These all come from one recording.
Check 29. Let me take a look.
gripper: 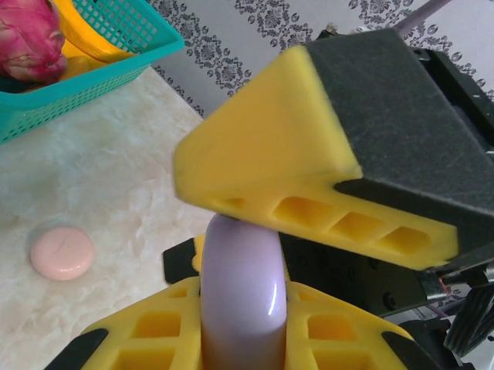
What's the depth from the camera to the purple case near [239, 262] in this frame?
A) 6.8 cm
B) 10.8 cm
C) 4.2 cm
A
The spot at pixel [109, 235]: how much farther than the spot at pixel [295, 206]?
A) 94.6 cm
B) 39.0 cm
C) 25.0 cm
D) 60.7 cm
C
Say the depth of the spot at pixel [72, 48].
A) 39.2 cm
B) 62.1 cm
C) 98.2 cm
A
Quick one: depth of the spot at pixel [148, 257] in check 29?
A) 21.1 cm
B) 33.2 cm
B
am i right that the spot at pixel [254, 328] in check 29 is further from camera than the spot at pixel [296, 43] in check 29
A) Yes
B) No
B
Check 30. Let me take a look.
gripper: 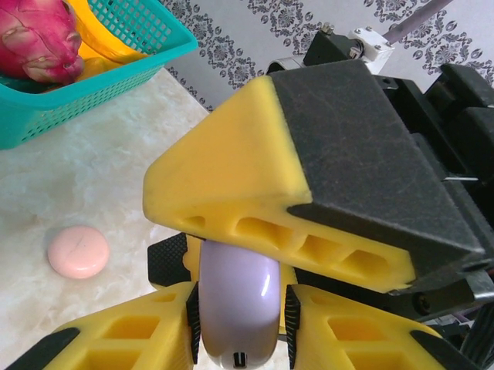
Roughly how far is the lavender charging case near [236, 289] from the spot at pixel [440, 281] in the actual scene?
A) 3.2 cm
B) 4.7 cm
B
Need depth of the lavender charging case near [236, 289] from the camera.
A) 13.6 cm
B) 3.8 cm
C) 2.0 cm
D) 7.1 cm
D
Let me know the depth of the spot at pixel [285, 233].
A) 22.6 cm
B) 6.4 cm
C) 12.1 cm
B
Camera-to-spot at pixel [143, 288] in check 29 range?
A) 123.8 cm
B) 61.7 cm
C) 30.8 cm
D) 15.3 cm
C
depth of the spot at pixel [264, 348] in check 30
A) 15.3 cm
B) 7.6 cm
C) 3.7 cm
B
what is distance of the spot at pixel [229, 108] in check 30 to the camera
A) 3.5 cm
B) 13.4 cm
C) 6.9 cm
C
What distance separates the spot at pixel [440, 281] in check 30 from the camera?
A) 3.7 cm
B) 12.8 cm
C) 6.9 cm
C
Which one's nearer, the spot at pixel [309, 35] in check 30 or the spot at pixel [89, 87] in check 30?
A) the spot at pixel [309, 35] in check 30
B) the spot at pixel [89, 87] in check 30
B
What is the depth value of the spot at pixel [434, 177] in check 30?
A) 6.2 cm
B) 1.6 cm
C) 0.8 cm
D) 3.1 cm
A
